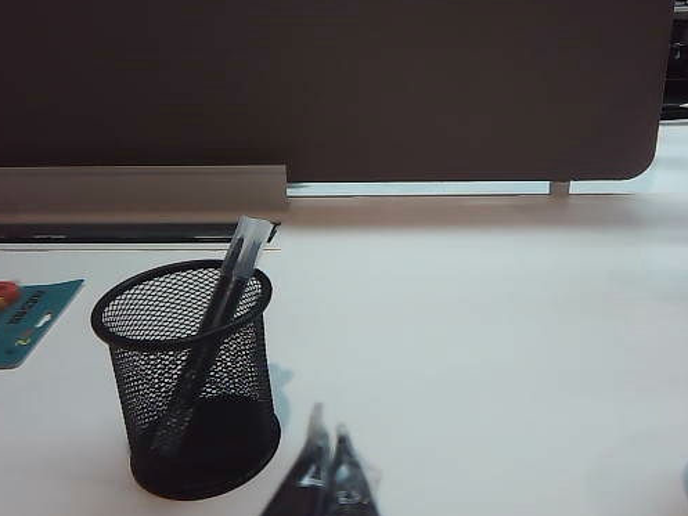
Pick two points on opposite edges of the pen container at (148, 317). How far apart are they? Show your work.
True span ≈ 12.9 cm
Edge pixels: (170, 264), (231, 488)
Span in the image = √((231 - 170)² + (488 - 264)²) = 232 px
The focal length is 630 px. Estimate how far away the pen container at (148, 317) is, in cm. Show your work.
Distance from the camera = focal length · true span / span in the image = 630 · 12.9 / 232 = 35.0 cm
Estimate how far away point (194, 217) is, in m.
0.72
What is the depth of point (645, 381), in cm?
41.6
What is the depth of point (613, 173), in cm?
73.4
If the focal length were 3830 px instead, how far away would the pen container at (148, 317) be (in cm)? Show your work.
Distance from the camera = focal length · true span / span in the image = 3830 · 12.9 / 232 = 213.0 cm
